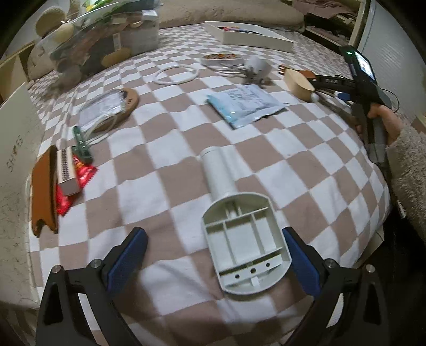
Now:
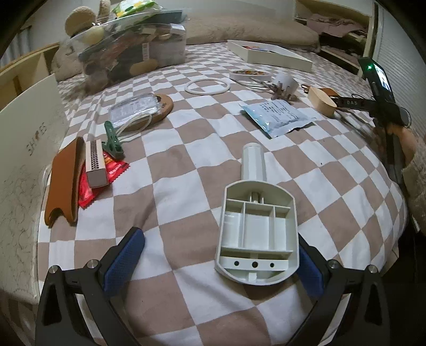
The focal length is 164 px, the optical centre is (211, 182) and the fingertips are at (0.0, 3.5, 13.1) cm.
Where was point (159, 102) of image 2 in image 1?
[124, 98]
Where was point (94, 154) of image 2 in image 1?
[64, 164]
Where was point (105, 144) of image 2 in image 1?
[75, 149]
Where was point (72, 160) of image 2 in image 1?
[47, 171]
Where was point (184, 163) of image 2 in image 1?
[145, 164]
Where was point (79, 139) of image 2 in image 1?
[52, 148]
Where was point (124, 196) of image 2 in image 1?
[94, 200]
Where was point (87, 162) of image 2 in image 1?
[59, 173]
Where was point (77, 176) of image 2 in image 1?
[53, 185]
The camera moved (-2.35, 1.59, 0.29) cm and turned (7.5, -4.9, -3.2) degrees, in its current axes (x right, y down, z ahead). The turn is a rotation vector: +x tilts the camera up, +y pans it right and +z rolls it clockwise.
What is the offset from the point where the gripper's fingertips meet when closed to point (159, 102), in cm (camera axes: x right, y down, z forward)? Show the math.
Match in image 1: (124, 98)
Lens distortion: too large to triangulate
Estimated depth ≈ 21.4 cm
Right of the camera ≈ -7.8 cm
Down from the camera ≈ -12.0 cm
From the fingertips = (right, down, depth) − fingertips = (-7.8, -12.0, 21.4) − (0.0, 3.5, 13.1) = (-7.8, -15.5, 8.3) cm
Between the fingers? no
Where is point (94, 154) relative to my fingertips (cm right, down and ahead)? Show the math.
Match in image 1: (64, 164)
Lens distortion: too large to triangulate
Estimated depth ≈ 12.3 cm
Right of the camera ≈ -10.9 cm
Down from the camera ≈ -2.7 cm
From the fingertips = (right, down, depth) − fingertips = (-10.9, -2.7, 12.3) − (0.0, 3.5, 13.1) = (-10.9, -6.2, -0.8) cm
Between the fingers? no
